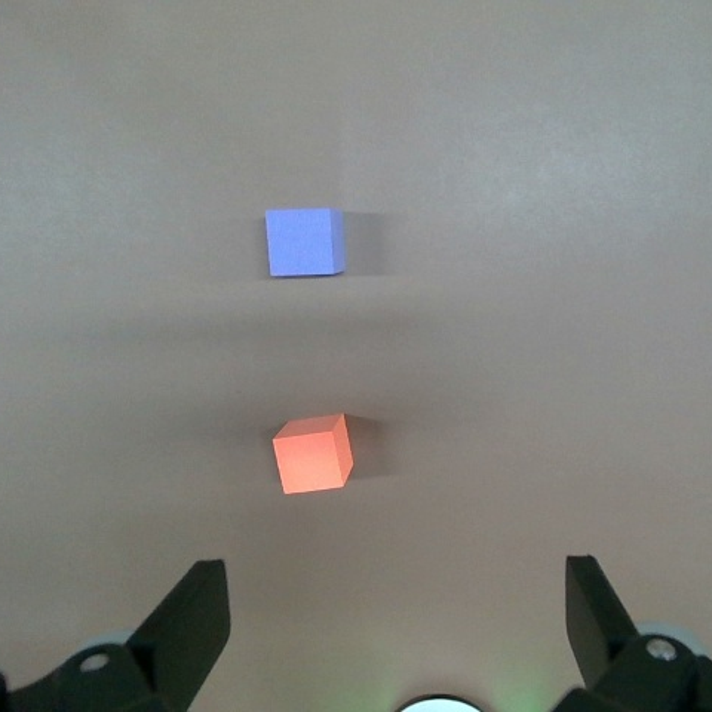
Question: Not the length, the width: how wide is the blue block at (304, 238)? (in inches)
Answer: Somewhere near 2.7 in.

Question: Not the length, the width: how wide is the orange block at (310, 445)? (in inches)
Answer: Somewhere near 3.0 in.

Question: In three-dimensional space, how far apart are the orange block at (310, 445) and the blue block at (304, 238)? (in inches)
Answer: I'd say 8.0 in.

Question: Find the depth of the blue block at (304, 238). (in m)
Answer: The camera is 0.522 m from the blue block at (304, 238).

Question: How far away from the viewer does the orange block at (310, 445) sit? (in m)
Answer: 0.570 m.

